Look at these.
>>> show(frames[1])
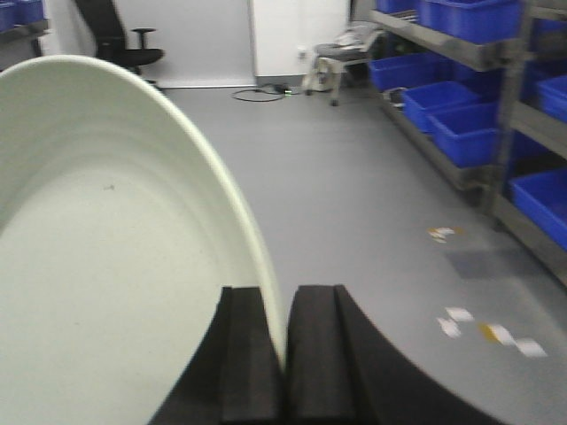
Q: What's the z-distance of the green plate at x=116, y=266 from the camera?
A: 0.17 metres
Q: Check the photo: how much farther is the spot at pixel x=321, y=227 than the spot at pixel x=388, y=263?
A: 0.26 metres
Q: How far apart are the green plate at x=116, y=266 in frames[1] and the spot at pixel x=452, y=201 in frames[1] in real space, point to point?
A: 2.11 metres
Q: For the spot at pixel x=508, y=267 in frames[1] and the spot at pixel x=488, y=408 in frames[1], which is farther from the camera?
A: the spot at pixel x=508, y=267 in frames[1]
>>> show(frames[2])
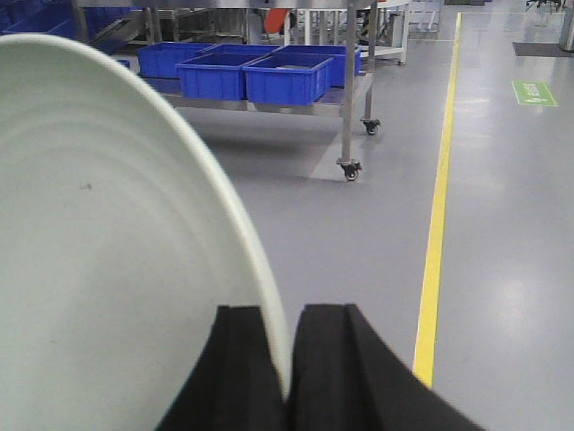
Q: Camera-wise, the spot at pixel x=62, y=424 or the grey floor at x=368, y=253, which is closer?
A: the spot at pixel x=62, y=424
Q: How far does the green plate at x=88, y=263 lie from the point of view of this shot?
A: 0.16 metres
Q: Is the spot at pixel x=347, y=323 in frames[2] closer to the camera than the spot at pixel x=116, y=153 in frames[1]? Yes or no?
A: yes
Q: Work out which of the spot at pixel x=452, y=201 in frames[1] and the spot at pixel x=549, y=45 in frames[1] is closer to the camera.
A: the spot at pixel x=549, y=45 in frames[1]
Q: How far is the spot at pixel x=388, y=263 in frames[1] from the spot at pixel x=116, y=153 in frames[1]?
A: 1.67 metres
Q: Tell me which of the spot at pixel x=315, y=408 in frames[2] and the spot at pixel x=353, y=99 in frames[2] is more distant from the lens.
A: the spot at pixel x=353, y=99 in frames[2]
